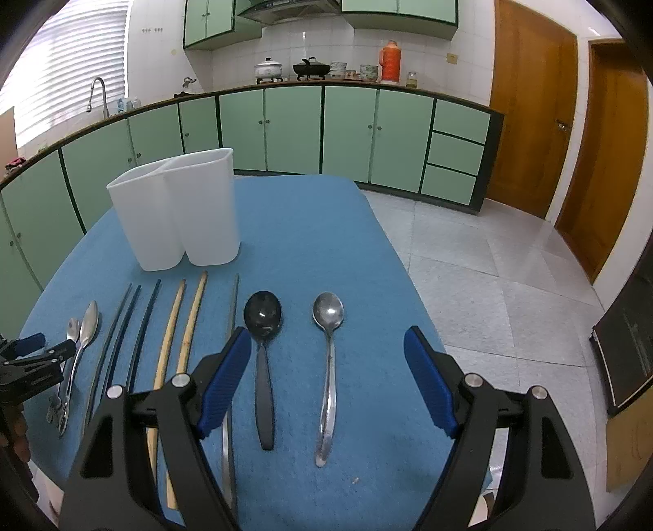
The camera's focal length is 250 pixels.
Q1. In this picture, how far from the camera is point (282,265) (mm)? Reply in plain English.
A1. Point (282,265) sits about 279 millimetres away.

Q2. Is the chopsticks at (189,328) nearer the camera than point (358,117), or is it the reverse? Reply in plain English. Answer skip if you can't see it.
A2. Going with the chopsticks at (189,328).

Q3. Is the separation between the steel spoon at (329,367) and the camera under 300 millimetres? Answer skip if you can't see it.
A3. Yes.

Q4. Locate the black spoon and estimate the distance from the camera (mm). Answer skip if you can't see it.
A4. (263,355), 181 millimetres

